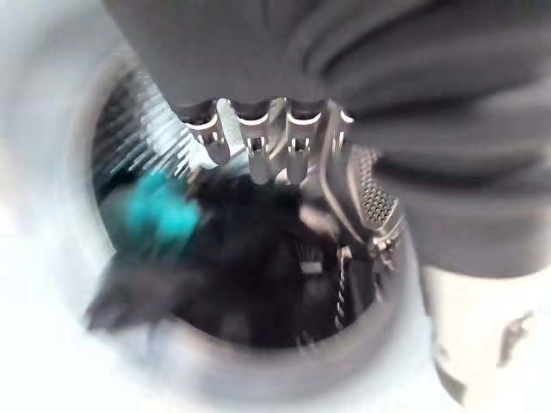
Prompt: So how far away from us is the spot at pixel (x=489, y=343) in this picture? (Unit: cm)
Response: The depth is 8.3 centimeters.

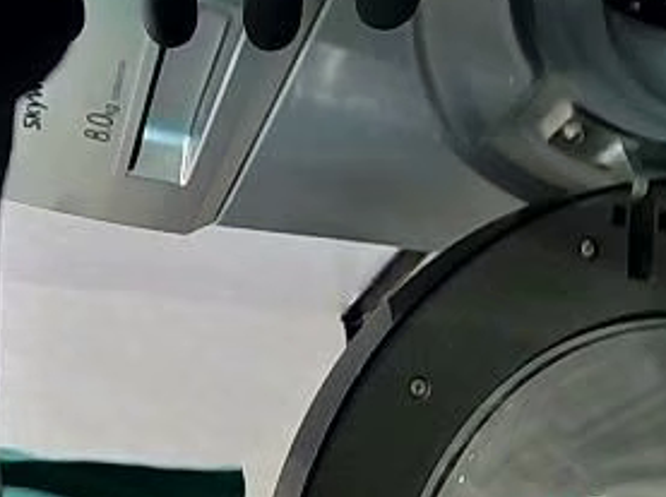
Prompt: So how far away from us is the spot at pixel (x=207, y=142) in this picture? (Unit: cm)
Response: The depth is 34.0 centimeters.

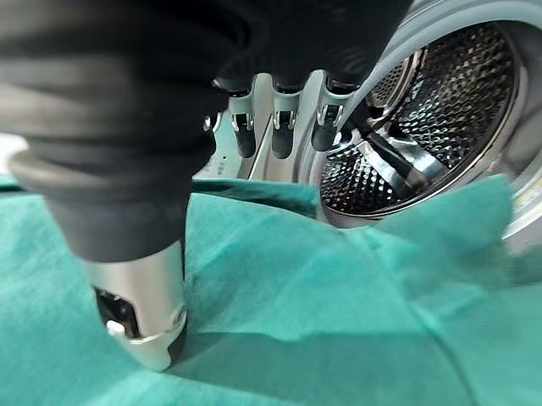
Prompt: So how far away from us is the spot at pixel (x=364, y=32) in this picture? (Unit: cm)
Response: The depth is 7.2 centimeters.

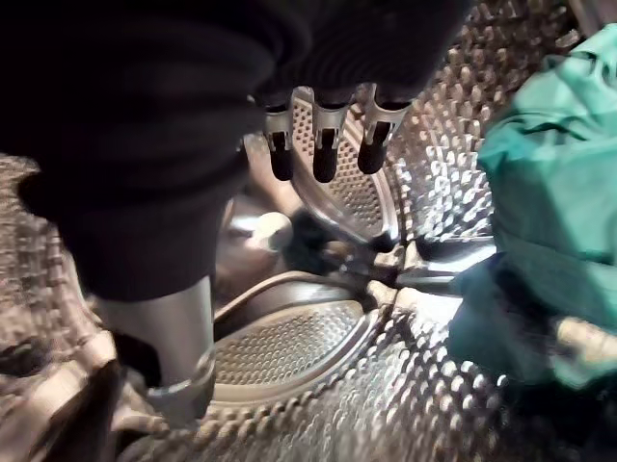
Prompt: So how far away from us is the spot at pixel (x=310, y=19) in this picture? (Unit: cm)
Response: The depth is 6.3 centimeters.

